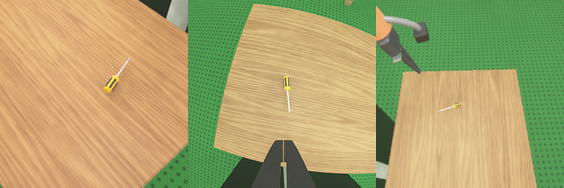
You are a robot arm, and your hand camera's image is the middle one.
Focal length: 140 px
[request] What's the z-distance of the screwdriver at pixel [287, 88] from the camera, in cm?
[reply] approximately 38 centimeters
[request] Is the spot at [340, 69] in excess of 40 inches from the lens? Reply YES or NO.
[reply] NO
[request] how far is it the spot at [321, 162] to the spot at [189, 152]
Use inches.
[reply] approximately 54 inches
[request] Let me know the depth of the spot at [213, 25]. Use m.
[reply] approximately 1.22 meters
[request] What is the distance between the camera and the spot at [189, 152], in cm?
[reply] approximately 111 centimeters
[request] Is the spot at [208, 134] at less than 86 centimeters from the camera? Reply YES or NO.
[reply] NO
